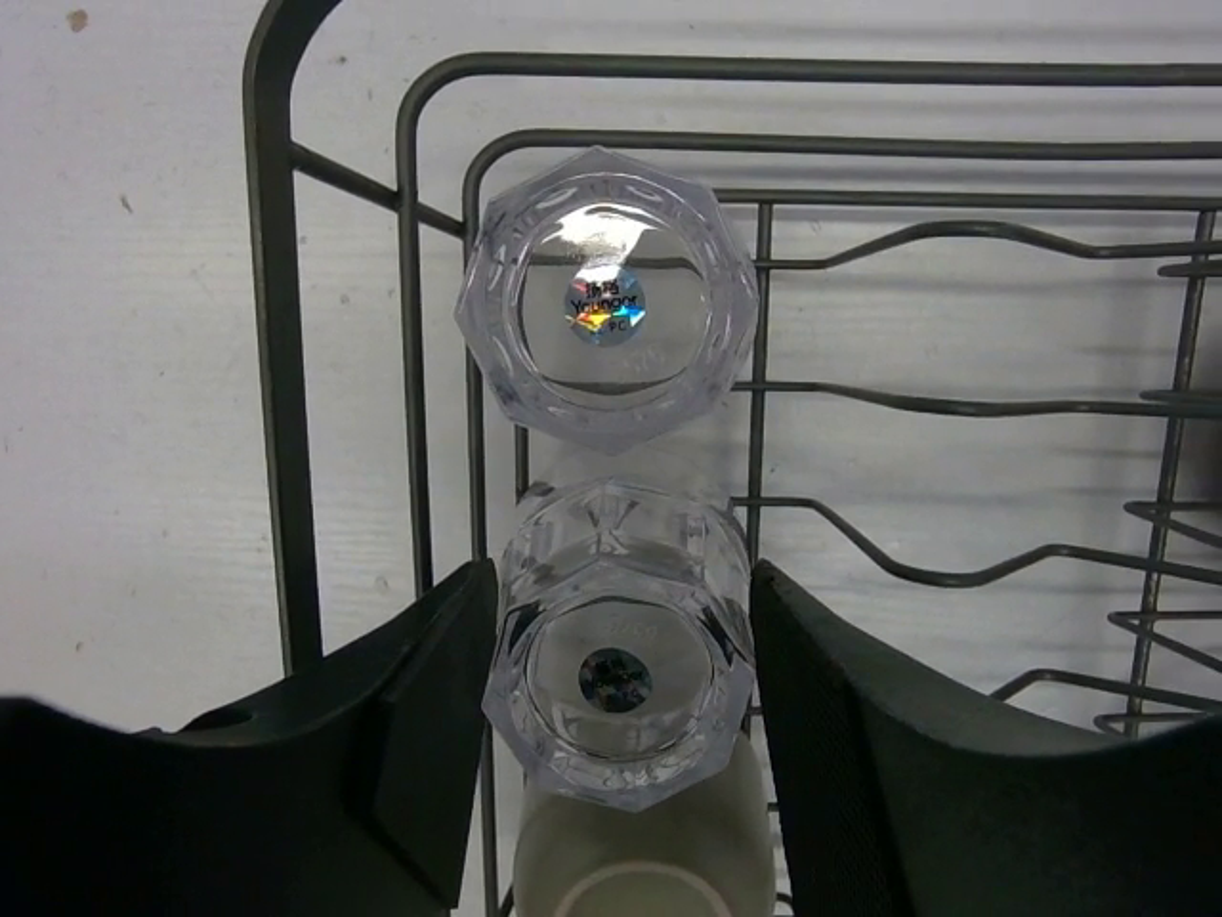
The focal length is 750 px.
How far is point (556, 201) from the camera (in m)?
0.112
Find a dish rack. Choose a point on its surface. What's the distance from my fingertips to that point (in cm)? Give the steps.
Where the fingertips would meet: at (619, 561), depth ≈ 14.9 cm
Dish rack: at (1165, 520), depth ≈ 21.6 cm
Forward = object depth - fingertip depth = 21.6 - 14.9 = 6.7 cm
Right of the fingertips ≈ 15.9 cm
Down from the fingertips ≈ -0.3 cm
Total distance = √(forward² + right² + down²) = √(6.7² + 15.9² + (-0.3)²) = 17.3 cm
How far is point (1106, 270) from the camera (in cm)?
20.4
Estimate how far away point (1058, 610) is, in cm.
22.5
